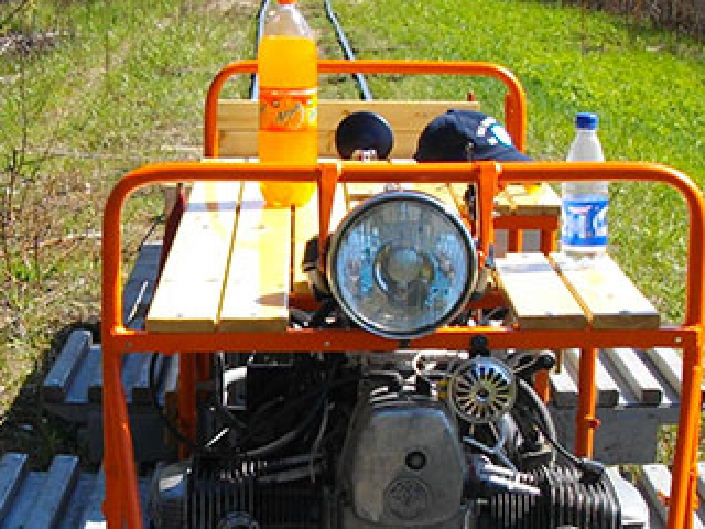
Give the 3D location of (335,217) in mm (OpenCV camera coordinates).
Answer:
(-47, -132, 4048)

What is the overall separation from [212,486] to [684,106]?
41.9 feet

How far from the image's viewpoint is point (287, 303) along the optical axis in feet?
9.89

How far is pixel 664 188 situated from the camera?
10.3 meters

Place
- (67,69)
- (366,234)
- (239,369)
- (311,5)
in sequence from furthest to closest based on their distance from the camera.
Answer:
(311,5)
(67,69)
(239,369)
(366,234)

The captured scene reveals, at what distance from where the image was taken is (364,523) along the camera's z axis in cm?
314

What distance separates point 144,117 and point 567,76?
19.5ft

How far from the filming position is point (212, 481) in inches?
132

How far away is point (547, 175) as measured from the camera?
3.06 meters

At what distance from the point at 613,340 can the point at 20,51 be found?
14.8 metres

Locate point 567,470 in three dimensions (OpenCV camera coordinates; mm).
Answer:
(530, 508, 3447)

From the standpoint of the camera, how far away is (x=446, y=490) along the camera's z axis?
3.11m

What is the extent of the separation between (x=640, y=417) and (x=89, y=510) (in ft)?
6.69

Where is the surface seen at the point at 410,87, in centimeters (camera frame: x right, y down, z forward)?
(59, -178, 1451)

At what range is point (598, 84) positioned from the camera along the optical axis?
53.5 feet

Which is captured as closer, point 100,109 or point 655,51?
point 100,109

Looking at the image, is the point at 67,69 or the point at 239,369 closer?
the point at 239,369

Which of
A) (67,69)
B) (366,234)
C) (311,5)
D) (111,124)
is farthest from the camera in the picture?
(311,5)

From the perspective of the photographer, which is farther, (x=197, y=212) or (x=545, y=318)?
(x=197, y=212)

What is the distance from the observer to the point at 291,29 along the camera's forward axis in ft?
13.5

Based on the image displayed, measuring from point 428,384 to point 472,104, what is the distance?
2.01 m

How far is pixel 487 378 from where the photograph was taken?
3.17 metres

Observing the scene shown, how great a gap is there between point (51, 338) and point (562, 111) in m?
7.92
